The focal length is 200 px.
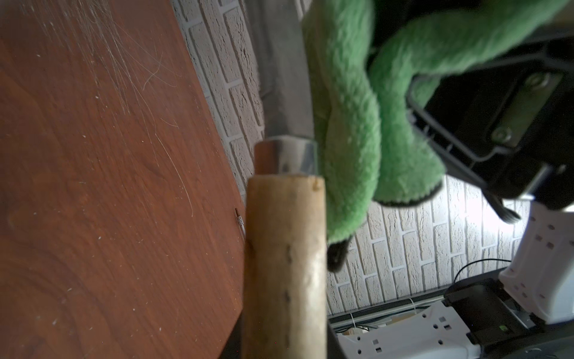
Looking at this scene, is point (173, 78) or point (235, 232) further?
point (235, 232)

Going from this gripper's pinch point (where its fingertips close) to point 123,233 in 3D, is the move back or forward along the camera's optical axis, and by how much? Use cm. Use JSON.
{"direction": "forward", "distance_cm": 8.4}

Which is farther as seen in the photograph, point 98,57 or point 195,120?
point 195,120

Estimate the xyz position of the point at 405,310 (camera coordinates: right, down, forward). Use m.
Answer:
(0.399, 0.380, 0.650)

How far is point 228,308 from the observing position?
31.4 centimetres

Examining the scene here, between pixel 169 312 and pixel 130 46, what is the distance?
30.5 cm

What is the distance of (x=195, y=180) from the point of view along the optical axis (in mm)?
327

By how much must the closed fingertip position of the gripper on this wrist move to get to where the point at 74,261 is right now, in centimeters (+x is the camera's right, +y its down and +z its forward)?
(-14.3, -0.1, 4.3)

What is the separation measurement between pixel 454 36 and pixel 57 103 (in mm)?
244

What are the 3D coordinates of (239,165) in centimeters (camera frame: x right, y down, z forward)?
(-12.2, -5.1, 56.7)

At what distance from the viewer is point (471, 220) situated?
599 millimetres

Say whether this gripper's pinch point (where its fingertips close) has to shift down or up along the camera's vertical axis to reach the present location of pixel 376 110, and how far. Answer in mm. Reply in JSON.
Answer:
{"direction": "up", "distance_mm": 71}

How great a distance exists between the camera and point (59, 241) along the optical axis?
0.133m

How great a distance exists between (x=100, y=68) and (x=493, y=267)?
1.035 metres

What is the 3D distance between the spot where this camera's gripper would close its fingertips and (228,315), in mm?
269

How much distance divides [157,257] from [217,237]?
0.138m

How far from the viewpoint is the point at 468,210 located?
1.936 ft

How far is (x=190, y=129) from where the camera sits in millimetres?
363

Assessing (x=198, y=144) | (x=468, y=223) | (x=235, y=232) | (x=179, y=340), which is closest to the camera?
(x=179, y=340)

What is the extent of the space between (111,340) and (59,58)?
8.43 inches

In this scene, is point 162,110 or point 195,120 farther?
point 195,120

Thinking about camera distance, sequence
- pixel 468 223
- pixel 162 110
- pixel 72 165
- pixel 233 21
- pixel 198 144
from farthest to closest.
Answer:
pixel 468 223 → pixel 233 21 → pixel 198 144 → pixel 162 110 → pixel 72 165

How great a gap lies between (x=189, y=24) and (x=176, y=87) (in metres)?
0.238

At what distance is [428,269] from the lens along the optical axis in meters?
0.650

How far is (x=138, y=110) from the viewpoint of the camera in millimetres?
241

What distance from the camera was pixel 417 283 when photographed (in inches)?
26.16

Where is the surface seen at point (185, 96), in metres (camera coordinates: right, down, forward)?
(-0.183, -0.156, 0.380)
